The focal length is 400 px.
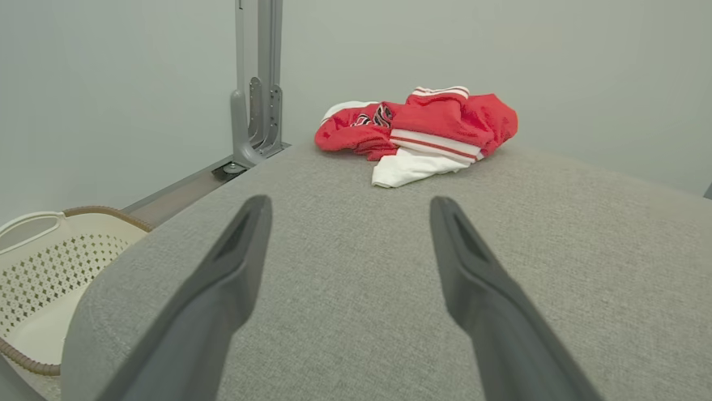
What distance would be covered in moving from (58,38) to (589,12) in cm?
86.0

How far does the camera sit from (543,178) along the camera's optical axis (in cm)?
43.8

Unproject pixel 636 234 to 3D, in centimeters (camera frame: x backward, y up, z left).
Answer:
(-35.8, -3.0, -24.9)

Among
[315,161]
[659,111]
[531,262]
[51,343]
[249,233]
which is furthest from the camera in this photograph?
[659,111]

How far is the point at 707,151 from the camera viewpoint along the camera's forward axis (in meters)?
0.71

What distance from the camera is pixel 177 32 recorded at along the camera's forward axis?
70.9cm

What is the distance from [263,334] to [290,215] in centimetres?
11.7

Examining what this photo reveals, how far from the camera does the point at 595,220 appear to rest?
36.9 centimetres

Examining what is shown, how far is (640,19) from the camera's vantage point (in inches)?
26.29

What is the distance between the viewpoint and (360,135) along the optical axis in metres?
0.43

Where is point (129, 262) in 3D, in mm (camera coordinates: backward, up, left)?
(-301, -49, 177)

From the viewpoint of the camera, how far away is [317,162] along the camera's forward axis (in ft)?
1.40

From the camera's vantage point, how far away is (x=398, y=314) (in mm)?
263

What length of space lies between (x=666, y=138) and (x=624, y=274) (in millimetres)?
580

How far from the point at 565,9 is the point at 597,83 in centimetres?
14.7

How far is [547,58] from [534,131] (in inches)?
5.69

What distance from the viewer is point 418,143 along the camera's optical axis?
0.42 metres

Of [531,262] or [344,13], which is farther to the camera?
[344,13]

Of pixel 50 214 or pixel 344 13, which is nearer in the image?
pixel 50 214

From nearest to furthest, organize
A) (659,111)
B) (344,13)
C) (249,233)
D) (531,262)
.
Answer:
(249,233)
(531,262)
(659,111)
(344,13)

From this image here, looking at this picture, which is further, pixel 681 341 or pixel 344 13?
pixel 344 13

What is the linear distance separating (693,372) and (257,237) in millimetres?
292

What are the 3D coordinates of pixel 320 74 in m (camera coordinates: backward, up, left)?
(-0.957, 0.309, 0.087)
